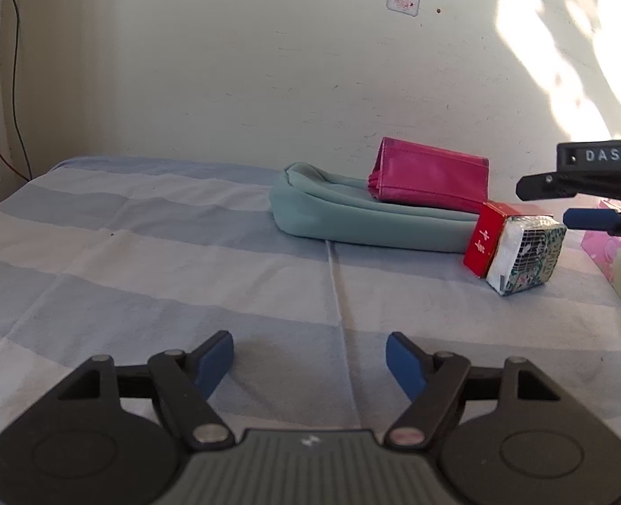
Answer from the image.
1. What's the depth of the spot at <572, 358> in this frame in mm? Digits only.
170
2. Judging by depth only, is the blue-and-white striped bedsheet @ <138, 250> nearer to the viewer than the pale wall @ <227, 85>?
Yes.
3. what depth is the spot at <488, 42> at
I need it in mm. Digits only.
276
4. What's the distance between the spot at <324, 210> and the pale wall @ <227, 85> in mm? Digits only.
212
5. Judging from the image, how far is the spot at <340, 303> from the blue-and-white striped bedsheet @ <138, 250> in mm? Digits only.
147
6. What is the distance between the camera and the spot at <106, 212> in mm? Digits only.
257
